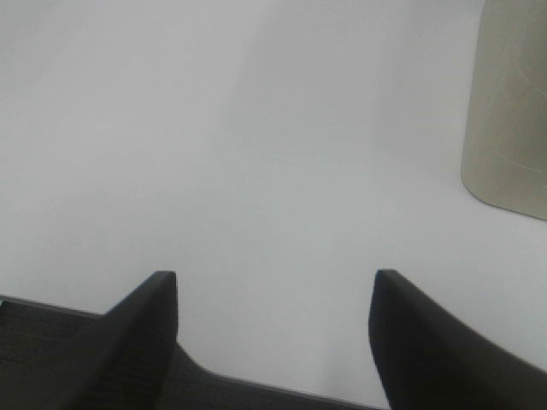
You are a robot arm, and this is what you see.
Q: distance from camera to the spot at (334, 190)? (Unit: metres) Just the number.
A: 0.411
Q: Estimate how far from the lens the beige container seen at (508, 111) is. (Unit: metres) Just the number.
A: 0.317
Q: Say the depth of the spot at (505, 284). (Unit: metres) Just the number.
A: 0.366
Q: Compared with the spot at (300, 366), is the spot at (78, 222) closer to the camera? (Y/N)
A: N
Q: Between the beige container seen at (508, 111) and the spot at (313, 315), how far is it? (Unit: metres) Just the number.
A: 0.214
